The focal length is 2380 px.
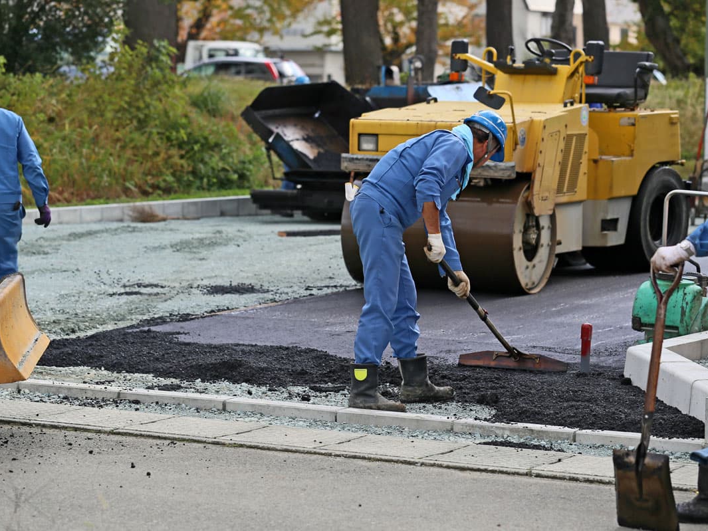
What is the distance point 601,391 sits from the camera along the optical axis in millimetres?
13319

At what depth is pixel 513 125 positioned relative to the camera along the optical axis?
764 inches

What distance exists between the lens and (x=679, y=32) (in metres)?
79.7

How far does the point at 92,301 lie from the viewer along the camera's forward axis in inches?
788

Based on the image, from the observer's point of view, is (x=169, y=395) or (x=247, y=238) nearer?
(x=169, y=395)

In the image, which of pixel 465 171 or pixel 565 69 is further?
pixel 565 69

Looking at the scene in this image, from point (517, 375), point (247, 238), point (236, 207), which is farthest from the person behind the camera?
point (236, 207)

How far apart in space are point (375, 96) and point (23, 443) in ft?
71.4

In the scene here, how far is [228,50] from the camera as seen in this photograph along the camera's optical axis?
74.6 metres

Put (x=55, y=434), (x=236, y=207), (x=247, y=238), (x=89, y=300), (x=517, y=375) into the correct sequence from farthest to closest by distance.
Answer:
(x=236, y=207) > (x=247, y=238) > (x=89, y=300) > (x=517, y=375) > (x=55, y=434)

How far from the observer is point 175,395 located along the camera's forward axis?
1301 centimetres

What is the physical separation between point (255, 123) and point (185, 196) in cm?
621

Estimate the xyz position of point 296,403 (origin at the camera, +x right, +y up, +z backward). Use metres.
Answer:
(-0.31, -0.74, -12.69)

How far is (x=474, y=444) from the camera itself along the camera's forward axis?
11297mm

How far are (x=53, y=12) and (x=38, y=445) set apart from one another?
3305 centimetres

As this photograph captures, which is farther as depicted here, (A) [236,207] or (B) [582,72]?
(A) [236,207]

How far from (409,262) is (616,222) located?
3.15 meters

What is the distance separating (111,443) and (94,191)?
78.7 feet

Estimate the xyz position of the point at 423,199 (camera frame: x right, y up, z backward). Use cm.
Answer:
(37, 35, -1267)

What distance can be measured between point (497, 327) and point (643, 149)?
5.68 metres

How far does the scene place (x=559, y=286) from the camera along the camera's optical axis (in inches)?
873

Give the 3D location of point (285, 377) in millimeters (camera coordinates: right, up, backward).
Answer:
(-410, -669, -14254)

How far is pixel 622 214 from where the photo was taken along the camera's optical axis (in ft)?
75.2
